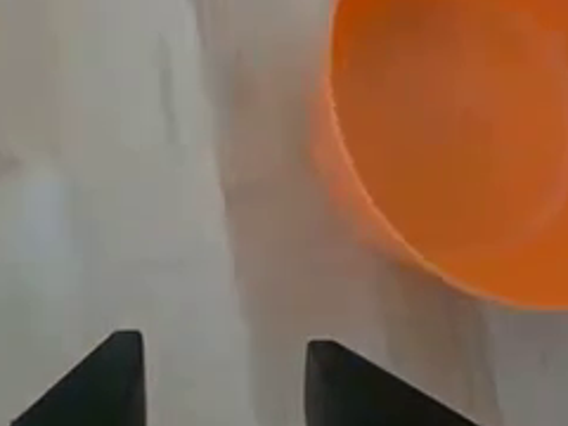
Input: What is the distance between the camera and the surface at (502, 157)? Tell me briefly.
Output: Measured from the camera, the surface at (502, 157) is 26 centimeters away.
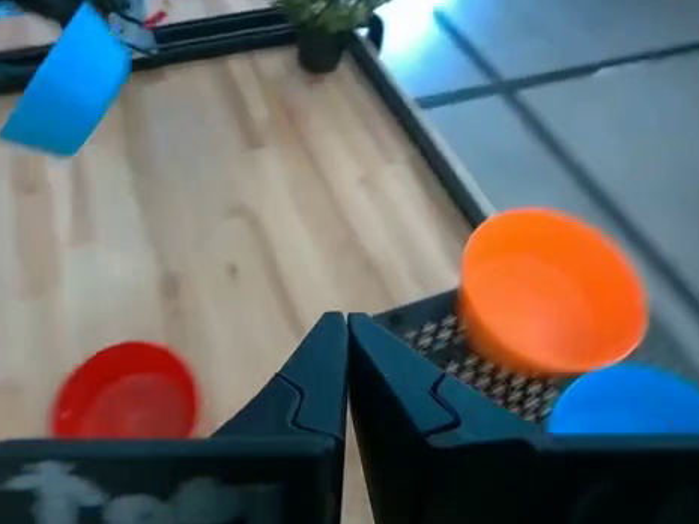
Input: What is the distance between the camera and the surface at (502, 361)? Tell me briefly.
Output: Measured from the camera, the surface at (502, 361) is 33 centimeters away.
